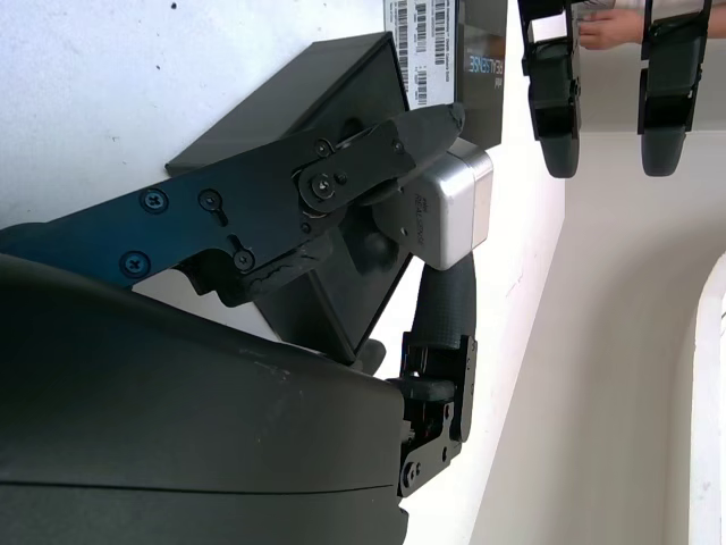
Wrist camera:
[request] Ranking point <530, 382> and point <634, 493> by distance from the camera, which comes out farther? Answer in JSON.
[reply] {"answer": "point <530, 382>"}
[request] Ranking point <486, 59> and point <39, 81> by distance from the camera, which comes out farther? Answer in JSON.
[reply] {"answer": "point <486, 59>"}
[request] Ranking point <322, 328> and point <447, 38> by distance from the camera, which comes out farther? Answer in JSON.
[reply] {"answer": "point <447, 38>"}
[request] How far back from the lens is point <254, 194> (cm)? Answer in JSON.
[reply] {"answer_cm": 8.2}
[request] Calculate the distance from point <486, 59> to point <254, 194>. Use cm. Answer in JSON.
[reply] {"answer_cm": 22.0}
